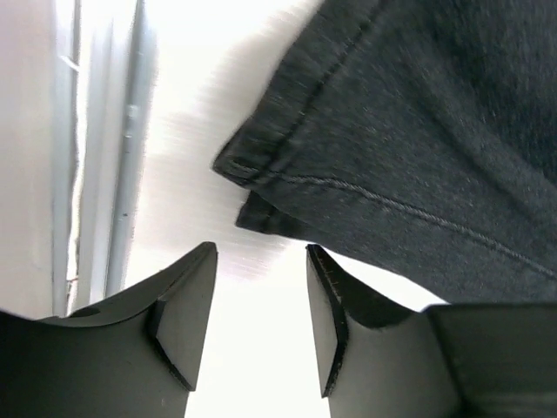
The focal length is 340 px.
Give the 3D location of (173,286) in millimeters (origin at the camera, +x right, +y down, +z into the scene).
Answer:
(-27, 21, 95)

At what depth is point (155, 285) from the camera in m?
0.095

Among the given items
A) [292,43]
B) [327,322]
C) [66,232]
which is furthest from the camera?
[66,232]

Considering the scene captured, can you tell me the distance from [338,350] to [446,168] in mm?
114

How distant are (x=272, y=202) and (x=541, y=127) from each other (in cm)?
11.8

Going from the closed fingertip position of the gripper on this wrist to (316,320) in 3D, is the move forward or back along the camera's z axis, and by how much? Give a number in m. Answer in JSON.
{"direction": "back", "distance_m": 0.034}

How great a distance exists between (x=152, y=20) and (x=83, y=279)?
14.9 cm

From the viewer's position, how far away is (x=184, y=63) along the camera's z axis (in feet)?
0.453

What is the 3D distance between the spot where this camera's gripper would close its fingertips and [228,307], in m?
0.077

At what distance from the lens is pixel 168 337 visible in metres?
0.086

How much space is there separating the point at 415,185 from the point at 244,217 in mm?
83

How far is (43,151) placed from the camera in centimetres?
16.0

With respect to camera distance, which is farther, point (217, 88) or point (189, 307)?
point (217, 88)

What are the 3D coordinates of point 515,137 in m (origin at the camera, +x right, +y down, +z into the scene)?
(0.105, -0.032, 0.145)

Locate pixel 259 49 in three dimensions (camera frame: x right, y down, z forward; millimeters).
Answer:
(-5, -65, 135)

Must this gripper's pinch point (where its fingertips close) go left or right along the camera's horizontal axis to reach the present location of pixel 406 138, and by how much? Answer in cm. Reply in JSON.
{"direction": "right", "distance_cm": 6.3}

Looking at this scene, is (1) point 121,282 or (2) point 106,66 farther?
(1) point 121,282

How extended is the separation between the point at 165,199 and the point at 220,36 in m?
0.081

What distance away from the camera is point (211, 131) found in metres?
0.153

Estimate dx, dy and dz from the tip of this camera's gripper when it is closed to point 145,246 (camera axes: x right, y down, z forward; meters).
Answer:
(-0.064, 0.002, 0.038)

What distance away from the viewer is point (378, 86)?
13.5 centimetres

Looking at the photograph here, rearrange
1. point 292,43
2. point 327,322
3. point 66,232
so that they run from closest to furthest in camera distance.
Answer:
point 327,322, point 292,43, point 66,232

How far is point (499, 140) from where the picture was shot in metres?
0.146

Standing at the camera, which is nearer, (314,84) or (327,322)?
(327,322)

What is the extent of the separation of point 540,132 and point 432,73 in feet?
0.182

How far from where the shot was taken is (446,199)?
0.162 m

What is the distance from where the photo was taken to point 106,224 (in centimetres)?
18.1
